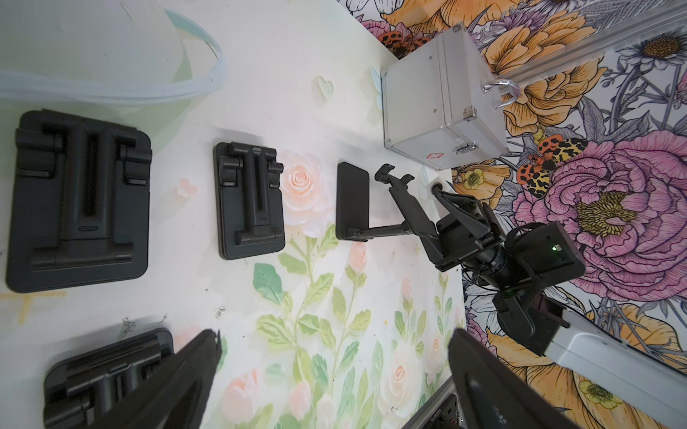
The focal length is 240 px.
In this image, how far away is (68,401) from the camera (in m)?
0.155

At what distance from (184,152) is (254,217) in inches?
3.47

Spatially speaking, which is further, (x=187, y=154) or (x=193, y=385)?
(x=187, y=154)

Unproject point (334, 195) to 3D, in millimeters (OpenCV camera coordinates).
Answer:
(-3, -18, 371)

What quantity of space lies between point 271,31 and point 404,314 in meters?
0.489

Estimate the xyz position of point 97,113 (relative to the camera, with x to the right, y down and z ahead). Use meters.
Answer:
(-0.193, -0.071, 0.193)

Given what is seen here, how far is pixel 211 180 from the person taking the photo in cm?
24.9

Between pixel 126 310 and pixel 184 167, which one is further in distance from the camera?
pixel 184 167

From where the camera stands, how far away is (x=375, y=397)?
14.99 inches

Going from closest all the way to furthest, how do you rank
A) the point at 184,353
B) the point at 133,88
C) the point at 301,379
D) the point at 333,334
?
the point at 184,353
the point at 133,88
the point at 301,379
the point at 333,334

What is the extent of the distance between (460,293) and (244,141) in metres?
0.666

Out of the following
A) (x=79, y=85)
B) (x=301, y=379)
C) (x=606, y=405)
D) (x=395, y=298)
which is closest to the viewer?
(x=79, y=85)

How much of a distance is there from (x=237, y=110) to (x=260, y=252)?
0.507 ft

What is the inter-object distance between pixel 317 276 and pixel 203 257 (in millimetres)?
147

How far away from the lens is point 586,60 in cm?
58.5

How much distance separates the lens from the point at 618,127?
0.547 m

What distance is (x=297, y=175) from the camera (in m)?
0.326

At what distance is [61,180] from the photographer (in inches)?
6.45

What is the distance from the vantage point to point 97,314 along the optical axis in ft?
0.597

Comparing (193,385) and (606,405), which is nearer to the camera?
(193,385)

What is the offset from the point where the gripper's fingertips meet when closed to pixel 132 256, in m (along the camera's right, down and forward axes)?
(-0.154, -0.016, 0.087)

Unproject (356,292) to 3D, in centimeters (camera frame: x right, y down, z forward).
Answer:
(3.3, 12.5, 38.0)

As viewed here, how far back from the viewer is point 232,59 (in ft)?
0.922

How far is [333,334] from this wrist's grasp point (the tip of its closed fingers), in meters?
0.268

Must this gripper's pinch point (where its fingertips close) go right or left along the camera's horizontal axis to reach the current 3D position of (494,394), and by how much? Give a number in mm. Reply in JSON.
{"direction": "right", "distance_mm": 49}

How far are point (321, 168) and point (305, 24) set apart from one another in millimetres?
212

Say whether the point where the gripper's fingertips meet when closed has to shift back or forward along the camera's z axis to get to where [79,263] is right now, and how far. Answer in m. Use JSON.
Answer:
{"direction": "forward", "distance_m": 0.067}
